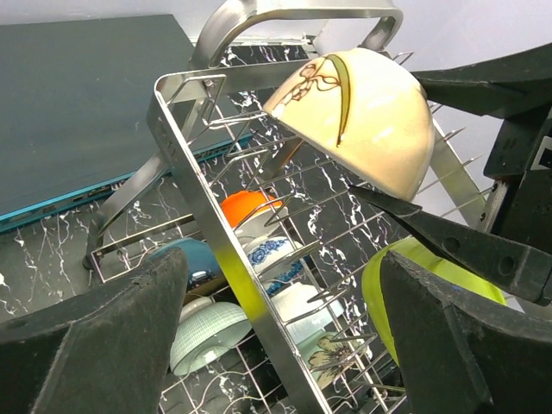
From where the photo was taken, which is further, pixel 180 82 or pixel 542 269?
pixel 180 82

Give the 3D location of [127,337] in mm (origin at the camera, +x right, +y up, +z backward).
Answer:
(-37, -33, -94)

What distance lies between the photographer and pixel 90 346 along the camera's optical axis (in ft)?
0.253

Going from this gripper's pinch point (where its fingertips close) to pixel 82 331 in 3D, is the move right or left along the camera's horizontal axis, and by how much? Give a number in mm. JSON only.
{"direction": "left", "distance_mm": 41}

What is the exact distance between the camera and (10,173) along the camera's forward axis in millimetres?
476

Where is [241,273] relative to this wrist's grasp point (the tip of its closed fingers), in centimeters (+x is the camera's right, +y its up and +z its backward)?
(-2.1, -1.8, -5.9)

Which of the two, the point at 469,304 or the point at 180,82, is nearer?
the point at 469,304

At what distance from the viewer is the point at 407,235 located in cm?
81.1

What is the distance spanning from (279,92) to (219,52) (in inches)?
2.27

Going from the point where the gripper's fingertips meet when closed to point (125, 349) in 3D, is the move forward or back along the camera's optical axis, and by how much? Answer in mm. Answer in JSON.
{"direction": "back", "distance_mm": 56}

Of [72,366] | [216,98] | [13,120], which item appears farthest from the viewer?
[13,120]

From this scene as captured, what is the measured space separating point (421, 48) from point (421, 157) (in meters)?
0.675

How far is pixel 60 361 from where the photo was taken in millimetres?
67

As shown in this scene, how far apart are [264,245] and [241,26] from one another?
1.024ft

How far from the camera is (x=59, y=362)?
0.067m

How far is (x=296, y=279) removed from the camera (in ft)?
1.923

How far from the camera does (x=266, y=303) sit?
0.199 m

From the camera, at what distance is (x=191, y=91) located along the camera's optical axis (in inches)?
10.09

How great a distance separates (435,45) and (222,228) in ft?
2.372

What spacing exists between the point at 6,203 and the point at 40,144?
9.4 centimetres

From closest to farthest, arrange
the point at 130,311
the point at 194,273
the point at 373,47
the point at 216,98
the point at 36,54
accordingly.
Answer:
the point at 130,311
the point at 216,98
the point at 373,47
the point at 194,273
the point at 36,54

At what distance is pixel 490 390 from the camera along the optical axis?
6.7cm

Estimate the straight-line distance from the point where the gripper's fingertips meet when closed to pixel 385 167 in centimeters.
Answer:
8.4

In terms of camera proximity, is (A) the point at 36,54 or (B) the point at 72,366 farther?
(A) the point at 36,54

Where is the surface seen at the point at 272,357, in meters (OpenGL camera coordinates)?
(-0.002, -0.084, -0.208)

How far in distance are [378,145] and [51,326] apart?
0.547 feet

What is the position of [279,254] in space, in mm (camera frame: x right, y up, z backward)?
(6, -61, -487)
